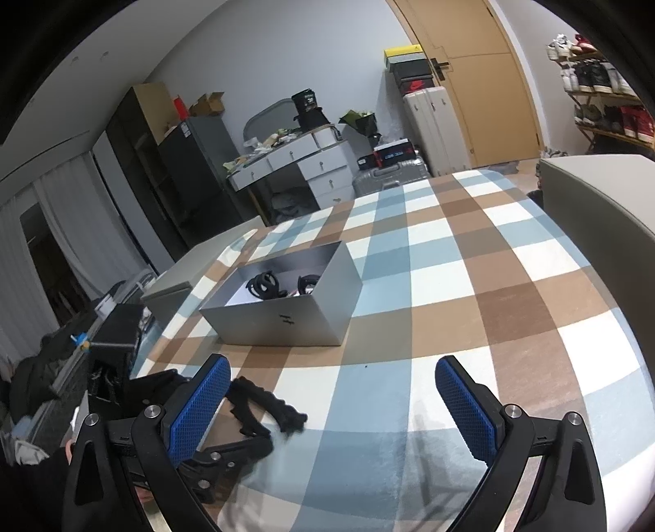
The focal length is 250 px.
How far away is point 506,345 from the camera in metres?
0.158

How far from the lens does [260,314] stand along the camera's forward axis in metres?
0.247

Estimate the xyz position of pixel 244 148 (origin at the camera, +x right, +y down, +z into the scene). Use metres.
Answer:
(-0.868, -1.316, 2.088)

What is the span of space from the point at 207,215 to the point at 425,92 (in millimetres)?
2060

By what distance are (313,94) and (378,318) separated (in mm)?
1800

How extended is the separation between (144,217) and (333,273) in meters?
3.167

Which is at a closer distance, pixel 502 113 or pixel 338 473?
pixel 338 473

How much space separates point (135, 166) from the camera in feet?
6.379

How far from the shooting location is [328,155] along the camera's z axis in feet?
5.278

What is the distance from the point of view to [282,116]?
1797mm

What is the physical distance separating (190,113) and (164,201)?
981 mm

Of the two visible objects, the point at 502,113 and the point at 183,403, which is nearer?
the point at 183,403

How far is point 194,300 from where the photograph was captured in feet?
1.675

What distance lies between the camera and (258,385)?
0.236m

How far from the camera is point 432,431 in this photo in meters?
0.135

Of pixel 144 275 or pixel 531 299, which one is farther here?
pixel 144 275

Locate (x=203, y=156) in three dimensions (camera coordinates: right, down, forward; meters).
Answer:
(-1.093, -1.072, 1.708)

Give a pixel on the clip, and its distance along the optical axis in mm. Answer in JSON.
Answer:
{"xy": [266, 405], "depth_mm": 195}

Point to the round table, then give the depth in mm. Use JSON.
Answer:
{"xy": [512, 295], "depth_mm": 190}
